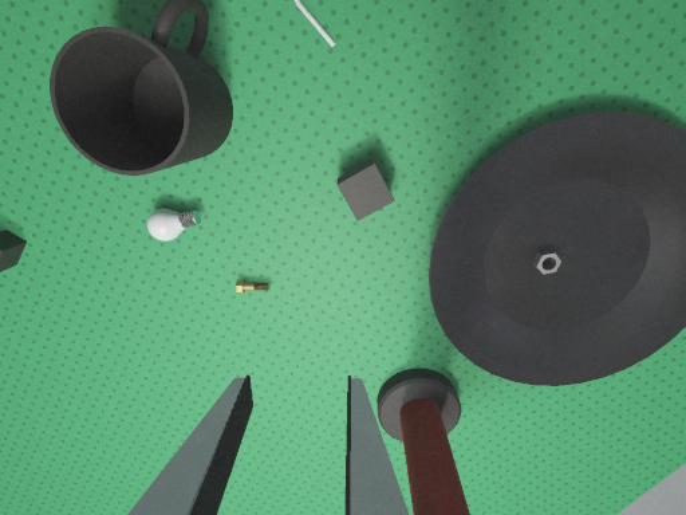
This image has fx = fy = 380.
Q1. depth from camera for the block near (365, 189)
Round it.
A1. 31 cm.

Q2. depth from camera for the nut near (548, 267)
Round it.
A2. 36 cm.

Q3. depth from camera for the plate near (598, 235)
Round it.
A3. 35 cm.

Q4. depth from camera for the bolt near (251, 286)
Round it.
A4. 38 cm.

